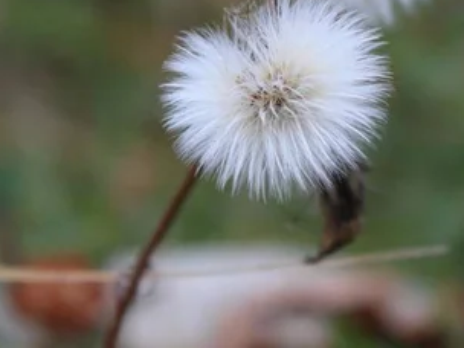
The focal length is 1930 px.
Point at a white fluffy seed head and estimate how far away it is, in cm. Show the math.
Location: (278, 95)
Edge pixels: (168, 128), (385, 61)
Size in the image = √((385 − 168)² + (128 − 61)²) = 227 px
Physical size ≈ 2.2 cm
Distance = focal length × physical size ÷ size in the image = 1930 × 2.2 ÷ 227 = 18.7 cm
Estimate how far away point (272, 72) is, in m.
0.188
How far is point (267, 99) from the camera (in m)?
0.187
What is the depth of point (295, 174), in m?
0.181
